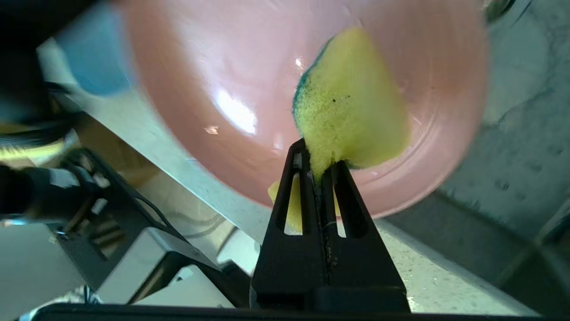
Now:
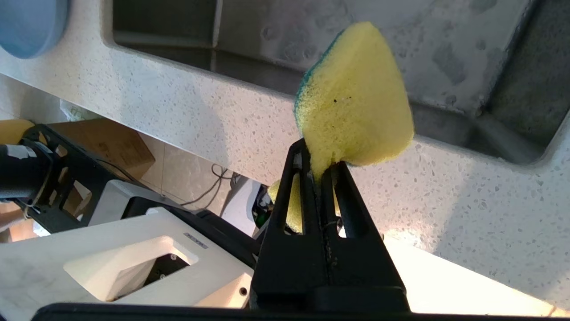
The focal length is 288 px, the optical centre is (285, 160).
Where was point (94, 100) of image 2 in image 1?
[153, 149]
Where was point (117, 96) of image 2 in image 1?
[179, 155]
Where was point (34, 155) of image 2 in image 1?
[78, 184]
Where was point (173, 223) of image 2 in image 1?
[207, 291]
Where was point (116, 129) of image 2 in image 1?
hidden
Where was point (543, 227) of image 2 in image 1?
out of view
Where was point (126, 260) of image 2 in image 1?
out of view
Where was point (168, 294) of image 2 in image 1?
out of view
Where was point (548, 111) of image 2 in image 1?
out of view
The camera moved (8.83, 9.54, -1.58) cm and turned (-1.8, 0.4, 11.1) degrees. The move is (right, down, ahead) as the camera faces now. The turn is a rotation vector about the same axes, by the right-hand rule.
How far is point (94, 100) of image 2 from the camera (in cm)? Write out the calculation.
In image 1: (153, 149)
Lens distortion: small
With the camera's turn undone = (153, 149) rotated by (1.8, -0.4, -11.1) degrees = (150, 166)
Parallax in y = 166 - 100 = 66 px
Pixels from centre = 166 - 160 = 6 px
Depth = (focal length * move down - pixels from centre * move ahead) / parallax = (288 * 9.54 - 6 * (-1.58)) / 66 = (2747.52 - (-9.48)) / 66 = 2757 / 66 = 41.8 cm
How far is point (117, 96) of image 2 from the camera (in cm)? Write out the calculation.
In image 1: (179, 155)
Lens distortion: small
With the camera's turn undone = (179, 155) rotated by (1.8, -0.4, -11.1) degrees = (177, 167)
Parallax in y = 167 - 96 = 71 px
Pixels from centre = 167 - 160 = 7 px
Depth = (focal length * move down - pixels from centre * move ahead) / parallax = (288 * 9.54 - 7 * (-1.58)) / 71 = (2747.52 - (-11.06)) / 71 = 2758.58 / 71 = 38.9 cm
